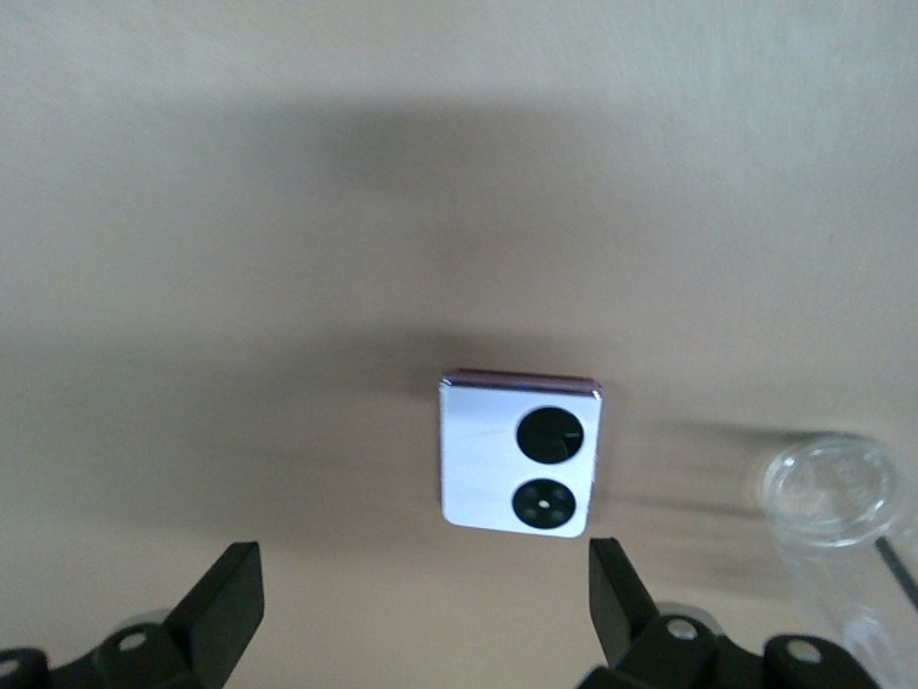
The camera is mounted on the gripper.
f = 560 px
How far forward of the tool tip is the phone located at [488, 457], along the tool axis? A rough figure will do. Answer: 4in
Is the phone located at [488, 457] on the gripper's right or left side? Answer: Right
